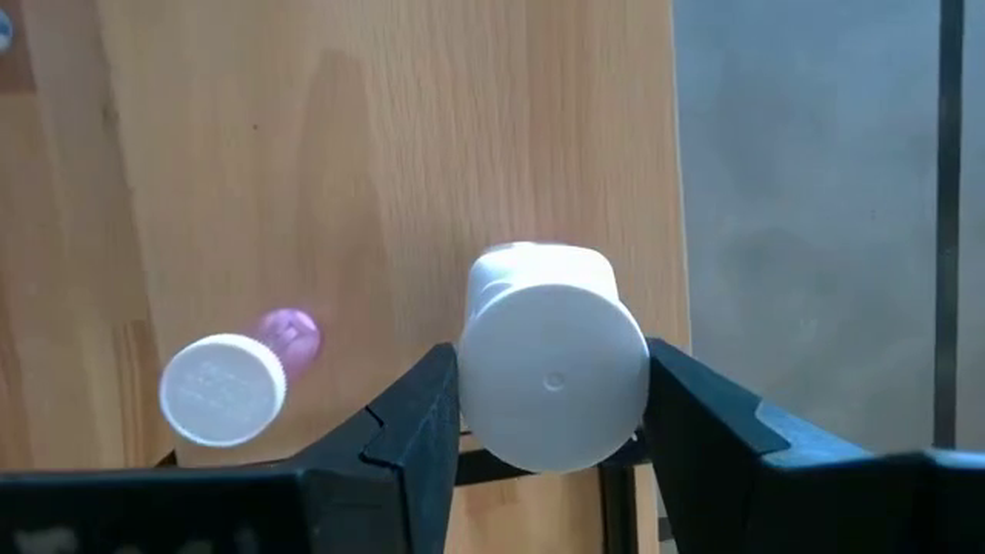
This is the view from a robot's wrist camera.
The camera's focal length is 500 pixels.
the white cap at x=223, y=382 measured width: 2.7 cm.
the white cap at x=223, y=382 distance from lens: 11.7 cm.
